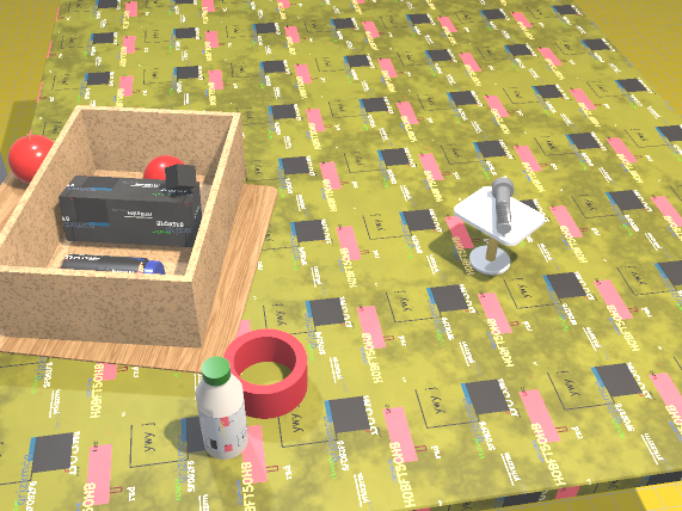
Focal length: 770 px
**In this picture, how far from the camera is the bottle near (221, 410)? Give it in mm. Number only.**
821

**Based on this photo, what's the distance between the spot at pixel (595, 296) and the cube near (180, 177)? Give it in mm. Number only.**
606

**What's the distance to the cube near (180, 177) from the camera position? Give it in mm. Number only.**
1078

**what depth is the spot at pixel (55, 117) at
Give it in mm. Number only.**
1409

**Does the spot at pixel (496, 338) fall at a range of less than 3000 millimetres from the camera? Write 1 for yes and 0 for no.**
1

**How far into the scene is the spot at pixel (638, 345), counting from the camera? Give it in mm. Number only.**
1024

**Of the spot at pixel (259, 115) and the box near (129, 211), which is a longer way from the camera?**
spot at pixel (259, 115)

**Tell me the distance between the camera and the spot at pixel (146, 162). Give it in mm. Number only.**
1266

